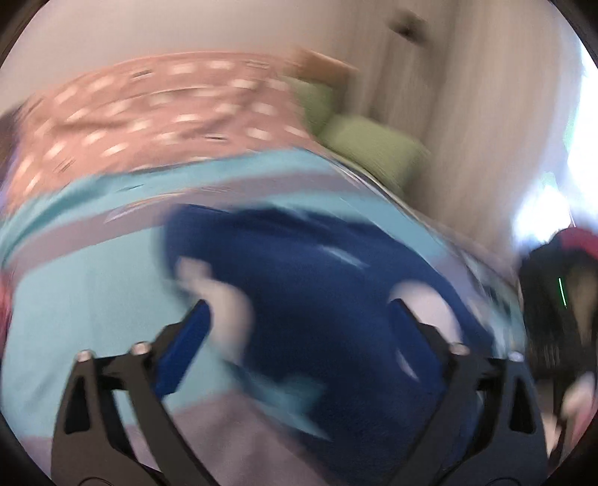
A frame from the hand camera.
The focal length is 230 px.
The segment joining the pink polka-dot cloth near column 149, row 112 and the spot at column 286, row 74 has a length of 0.779 m.
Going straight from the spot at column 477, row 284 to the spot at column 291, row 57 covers 1.506 m.
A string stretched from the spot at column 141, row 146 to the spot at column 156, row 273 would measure 0.634 m.
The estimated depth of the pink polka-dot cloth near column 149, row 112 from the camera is 0.713 m.
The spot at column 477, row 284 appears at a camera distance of 0.430 m.
